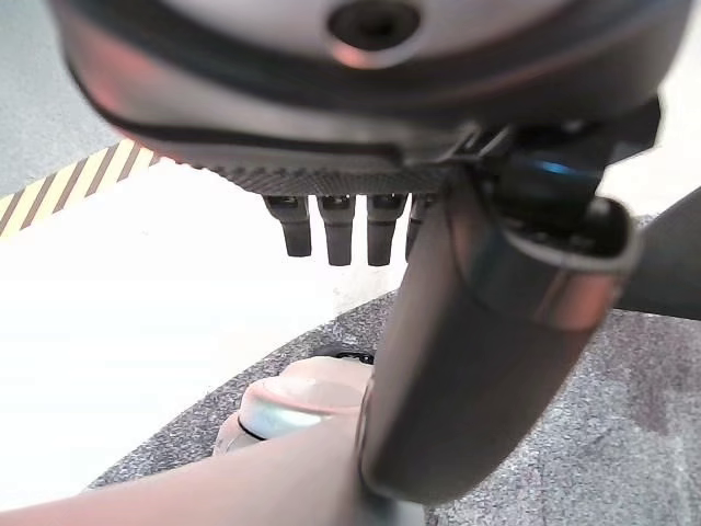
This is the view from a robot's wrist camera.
dist the spot at column 402, row 432 to the spot at column 409, row 365 (mm) = 26
dist the spot at column 564, row 354 to the spot at column 427, row 448 (mm) = 51
dist the spot at column 134, row 443 to the spot at column 428, row 409 (mm) = 558
closer to camera (the spot at column 402, row 432 vs the spot at column 537, row 60) = spot at column 537, row 60
sensor-to-spot at column 134, row 443 distance (mm) = 470
farther from viewpoint the spot at column 427, row 448 vs the spot at column 564, row 354 = spot at column 427, row 448
